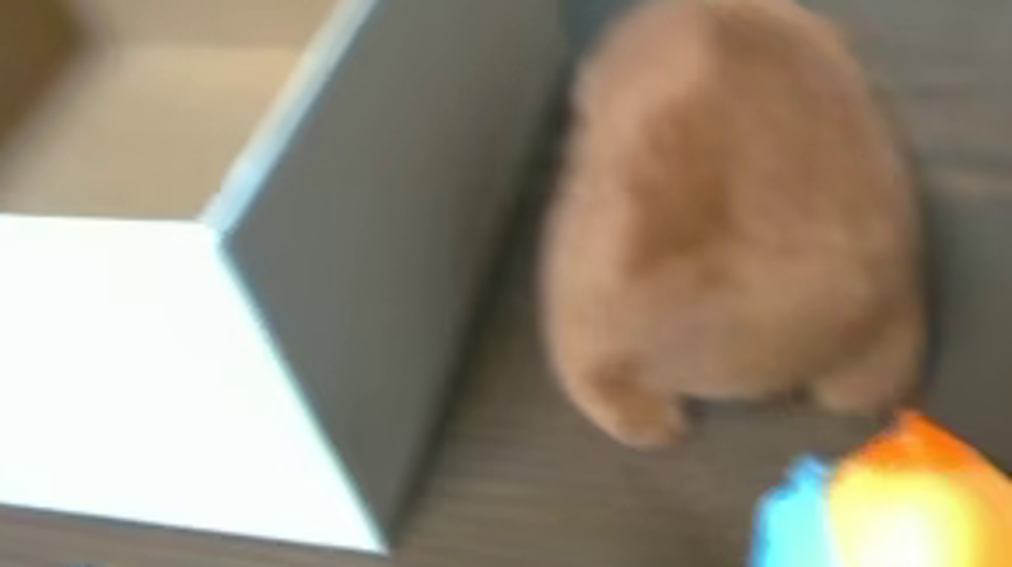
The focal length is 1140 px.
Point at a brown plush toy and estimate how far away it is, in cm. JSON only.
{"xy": [733, 257], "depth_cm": 22.9}
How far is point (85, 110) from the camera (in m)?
0.382
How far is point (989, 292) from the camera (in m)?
0.289
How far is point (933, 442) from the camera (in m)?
0.202
